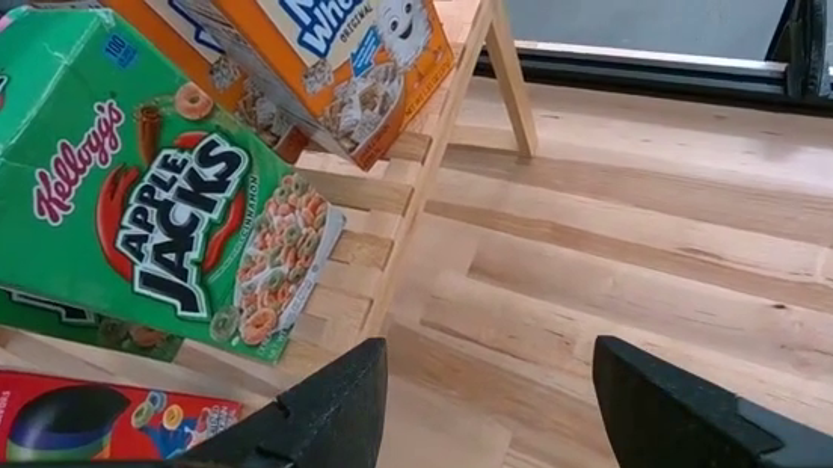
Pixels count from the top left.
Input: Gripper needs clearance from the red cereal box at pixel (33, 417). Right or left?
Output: Right
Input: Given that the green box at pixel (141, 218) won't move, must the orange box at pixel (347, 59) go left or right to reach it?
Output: Left
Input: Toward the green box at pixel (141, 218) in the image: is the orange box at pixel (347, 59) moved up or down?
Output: Down
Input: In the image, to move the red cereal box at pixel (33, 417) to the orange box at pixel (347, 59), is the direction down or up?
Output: Up
